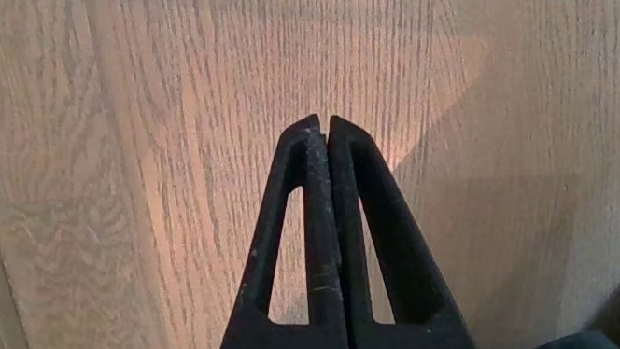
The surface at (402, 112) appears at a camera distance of 49 centimeters.
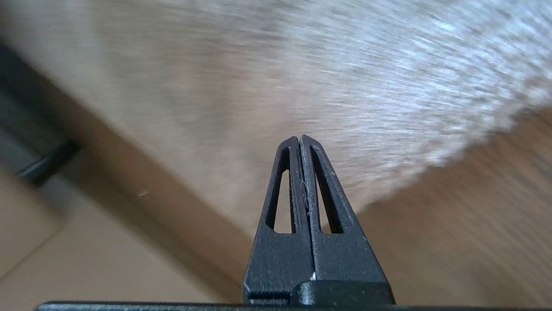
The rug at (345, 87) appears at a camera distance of 16 centimeters.
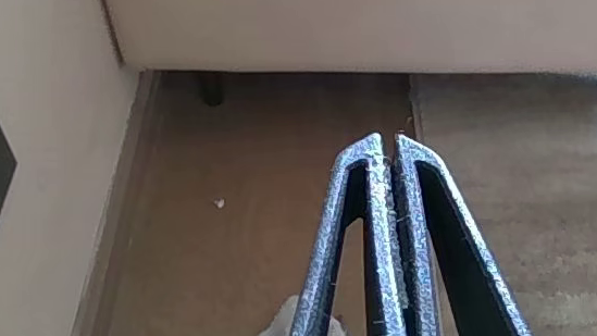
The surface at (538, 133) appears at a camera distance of 105 centimeters.
